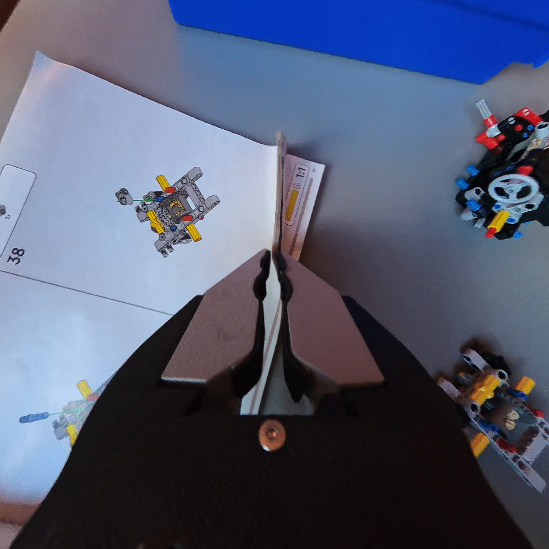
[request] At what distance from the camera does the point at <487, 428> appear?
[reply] 15.8 cm
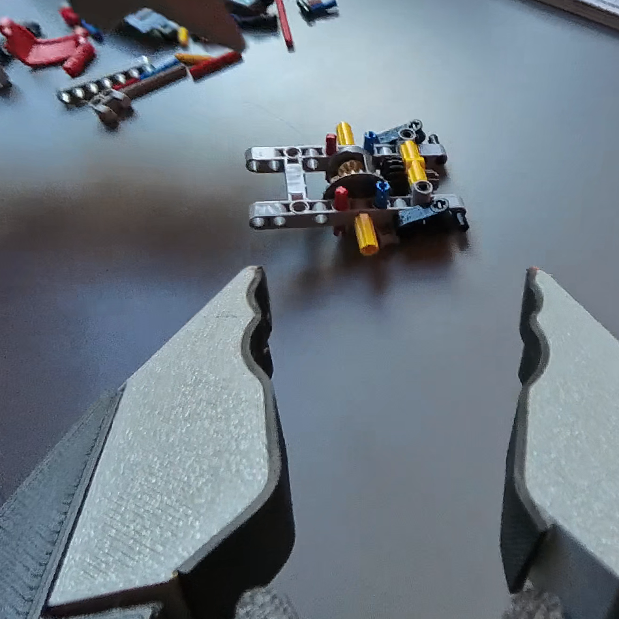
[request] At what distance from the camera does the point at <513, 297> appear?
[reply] 18.9 cm
